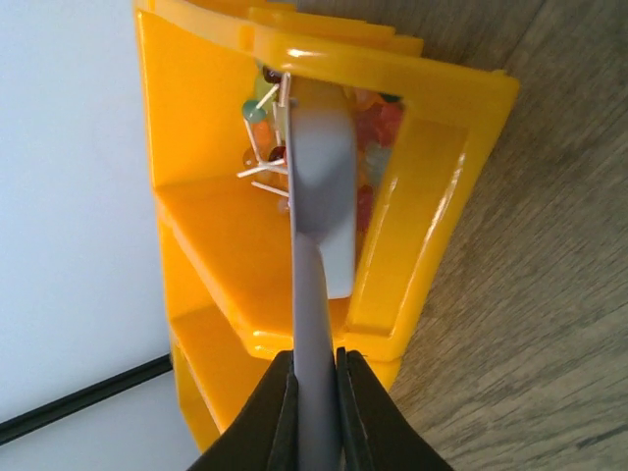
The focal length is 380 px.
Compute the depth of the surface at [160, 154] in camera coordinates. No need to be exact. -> About 24 centimetres from the camera.
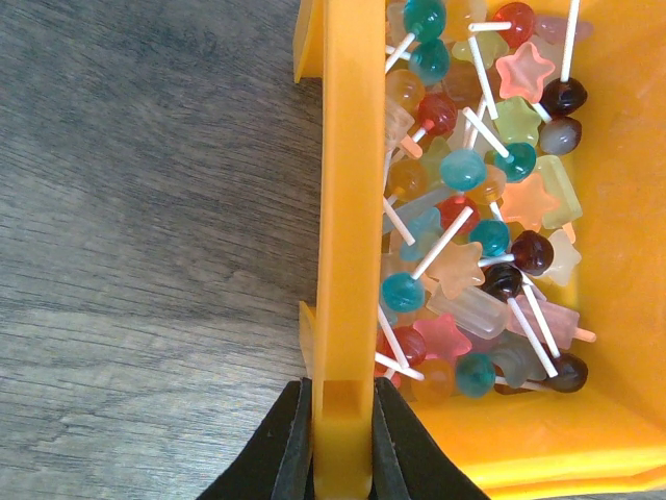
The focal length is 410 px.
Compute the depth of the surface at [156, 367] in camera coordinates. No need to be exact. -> About 14 centimetres from the camera.
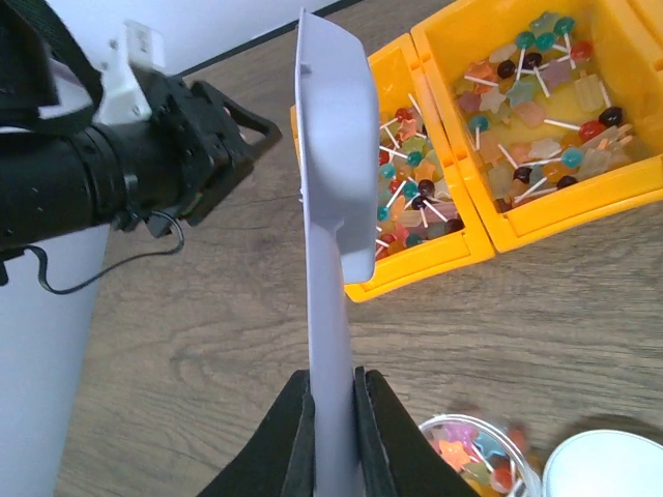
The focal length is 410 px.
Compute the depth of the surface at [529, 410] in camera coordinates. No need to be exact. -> About 28 centimetres from the camera.
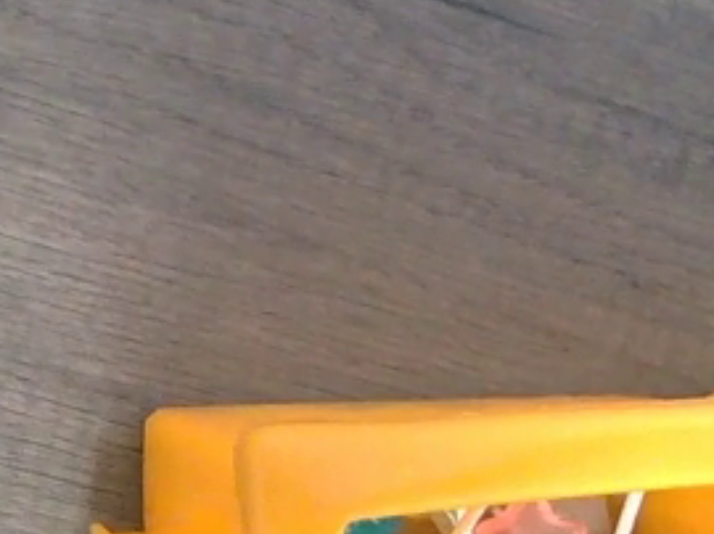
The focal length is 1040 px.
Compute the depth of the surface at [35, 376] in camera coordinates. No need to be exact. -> About 17 centimetres from the camera.
